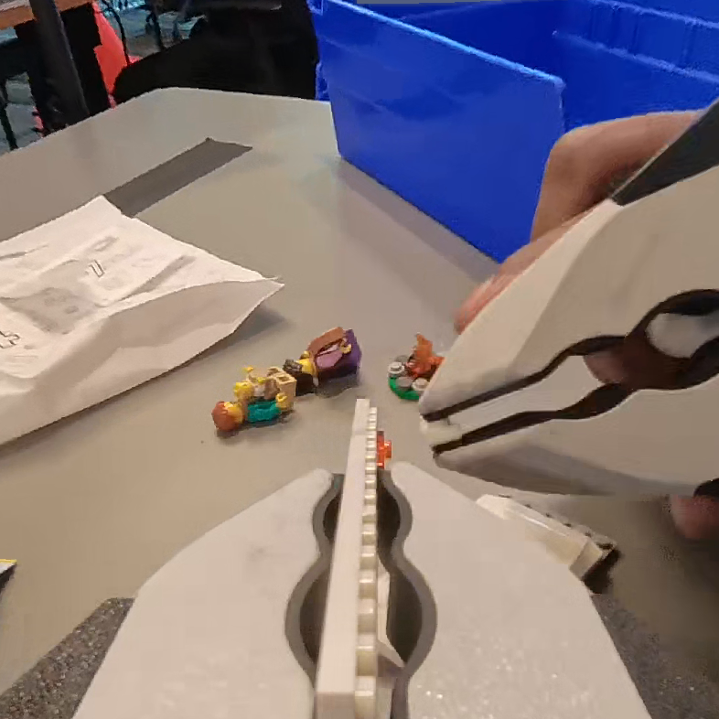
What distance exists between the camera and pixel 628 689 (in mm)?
75

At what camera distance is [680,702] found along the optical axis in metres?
0.073

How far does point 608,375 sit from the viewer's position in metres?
0.231

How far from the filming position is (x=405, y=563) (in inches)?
3.82

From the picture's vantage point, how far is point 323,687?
0.059m

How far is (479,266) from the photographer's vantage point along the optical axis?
1.424 ft

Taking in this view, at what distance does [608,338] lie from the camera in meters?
0.158

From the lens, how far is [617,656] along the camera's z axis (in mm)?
80
